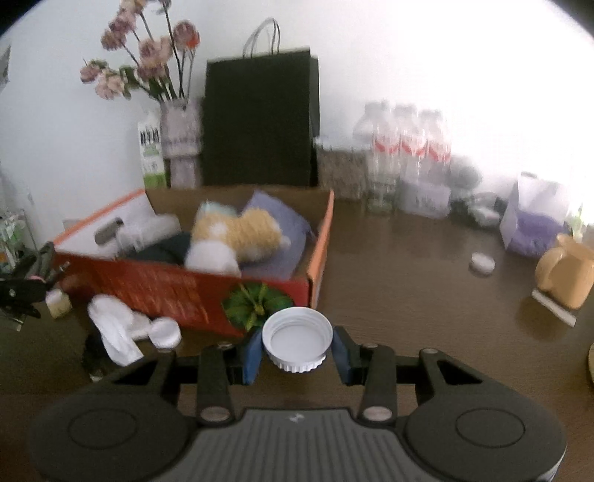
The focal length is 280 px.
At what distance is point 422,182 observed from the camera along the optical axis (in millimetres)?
511

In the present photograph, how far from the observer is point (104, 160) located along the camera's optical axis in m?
0.783

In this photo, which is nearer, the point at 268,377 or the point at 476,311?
the point at 268,377

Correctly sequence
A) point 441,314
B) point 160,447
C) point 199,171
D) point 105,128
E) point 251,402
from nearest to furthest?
point 160,447 → point 251,402 → point 441,314 → point 199,171 → point 105,128

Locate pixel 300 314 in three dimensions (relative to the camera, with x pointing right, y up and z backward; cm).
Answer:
(0.1, -2.6, -15.0)

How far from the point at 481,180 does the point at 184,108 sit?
28.02 inches

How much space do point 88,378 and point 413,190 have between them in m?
0.588

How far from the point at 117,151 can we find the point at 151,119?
296 mm

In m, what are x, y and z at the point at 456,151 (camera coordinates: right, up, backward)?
(0.383, 0.280, -0.546)

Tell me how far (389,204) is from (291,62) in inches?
13.96

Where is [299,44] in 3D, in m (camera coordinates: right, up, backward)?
(0.004, 0.533, -0.501)

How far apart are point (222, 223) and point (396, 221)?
1.079 feet

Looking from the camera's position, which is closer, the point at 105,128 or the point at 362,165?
the point at 362,165

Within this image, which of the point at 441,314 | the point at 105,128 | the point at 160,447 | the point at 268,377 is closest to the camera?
the point at 160,447

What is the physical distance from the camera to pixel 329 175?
0.556 metres

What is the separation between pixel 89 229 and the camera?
1.008 ft

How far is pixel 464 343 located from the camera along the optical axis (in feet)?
0.739

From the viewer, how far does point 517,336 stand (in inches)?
8.79

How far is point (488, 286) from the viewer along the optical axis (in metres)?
0.305

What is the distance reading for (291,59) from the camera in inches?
17.27

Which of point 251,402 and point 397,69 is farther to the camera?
point 397,69

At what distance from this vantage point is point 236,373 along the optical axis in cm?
8.9

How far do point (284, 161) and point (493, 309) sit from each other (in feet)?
1.557
